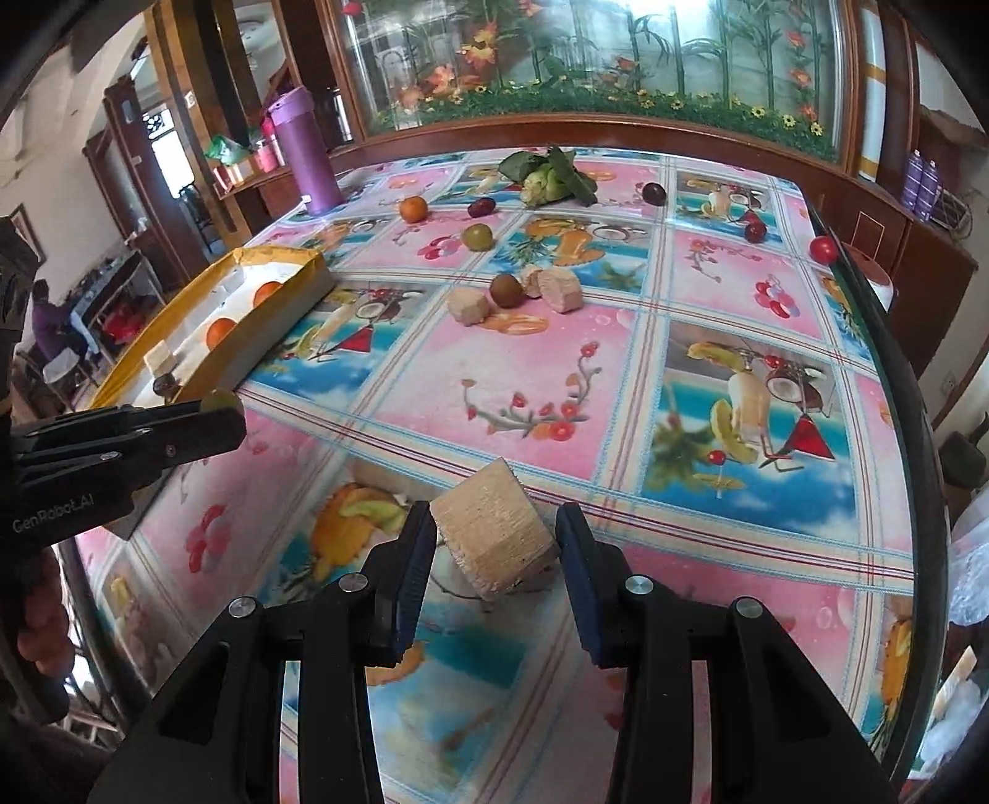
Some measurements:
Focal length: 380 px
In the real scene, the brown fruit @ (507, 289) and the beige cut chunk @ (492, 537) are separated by 0.171 m, point to point.
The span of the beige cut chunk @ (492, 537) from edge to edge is 0.029 m.
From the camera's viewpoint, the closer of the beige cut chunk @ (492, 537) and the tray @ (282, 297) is the beige cut chunk.
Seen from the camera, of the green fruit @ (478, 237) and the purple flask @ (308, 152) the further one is the purple flask.
